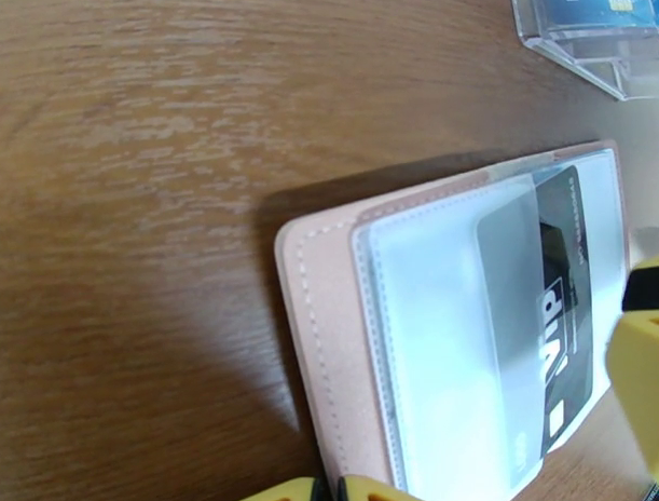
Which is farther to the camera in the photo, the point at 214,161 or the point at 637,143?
the point at 637,143

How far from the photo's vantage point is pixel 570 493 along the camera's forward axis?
0.162m

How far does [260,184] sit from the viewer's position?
0.080m

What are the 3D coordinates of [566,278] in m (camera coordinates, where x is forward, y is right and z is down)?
(0.128, 0.074, 0.008)

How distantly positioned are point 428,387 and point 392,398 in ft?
0.035

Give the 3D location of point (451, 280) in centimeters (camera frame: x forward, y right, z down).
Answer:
(9.8, 2.7, 0.6)

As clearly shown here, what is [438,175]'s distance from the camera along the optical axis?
102mm

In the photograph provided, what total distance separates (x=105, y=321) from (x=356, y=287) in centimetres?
4.5

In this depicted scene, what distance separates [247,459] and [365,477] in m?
0.024

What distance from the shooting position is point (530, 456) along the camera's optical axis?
0.127 metres

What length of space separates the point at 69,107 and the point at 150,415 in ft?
0.174

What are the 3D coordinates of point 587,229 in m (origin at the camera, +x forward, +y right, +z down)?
(0.136, 0.087, -0.008)

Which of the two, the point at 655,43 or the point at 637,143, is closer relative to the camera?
the point at 655,43

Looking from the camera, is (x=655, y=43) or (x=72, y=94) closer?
(x=72, y=94)

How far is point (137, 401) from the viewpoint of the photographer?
0.069 m

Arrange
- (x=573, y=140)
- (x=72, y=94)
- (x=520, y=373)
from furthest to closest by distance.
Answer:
(x=573, y=140), (x=520, y=373), (x=72, y=94)

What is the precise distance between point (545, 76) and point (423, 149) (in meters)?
0.066

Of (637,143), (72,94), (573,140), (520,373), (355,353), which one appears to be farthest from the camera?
(637,143)

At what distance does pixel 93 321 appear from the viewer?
65mm

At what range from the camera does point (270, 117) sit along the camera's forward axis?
3.15 inches

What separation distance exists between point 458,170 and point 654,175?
0.169 metres

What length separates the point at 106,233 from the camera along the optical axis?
0.216ft

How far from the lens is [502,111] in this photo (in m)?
0.115
